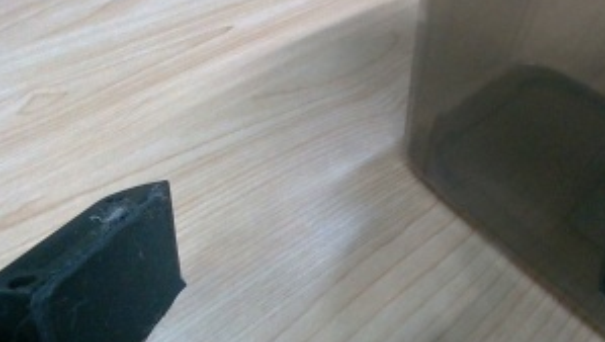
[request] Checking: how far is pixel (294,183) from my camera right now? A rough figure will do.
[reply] approx. 19 centimeters
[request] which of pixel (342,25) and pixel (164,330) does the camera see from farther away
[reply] pixel (342,25)
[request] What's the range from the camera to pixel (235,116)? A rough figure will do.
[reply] approx. 21 centimeters
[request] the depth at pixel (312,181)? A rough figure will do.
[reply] approx. 19 centimeters
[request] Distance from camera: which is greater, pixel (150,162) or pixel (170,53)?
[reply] pixel (170,53)
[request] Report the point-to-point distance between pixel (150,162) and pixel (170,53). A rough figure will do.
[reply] approx. 8 centimeters
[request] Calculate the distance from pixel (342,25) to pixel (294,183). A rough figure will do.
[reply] approx. 12 centimeters
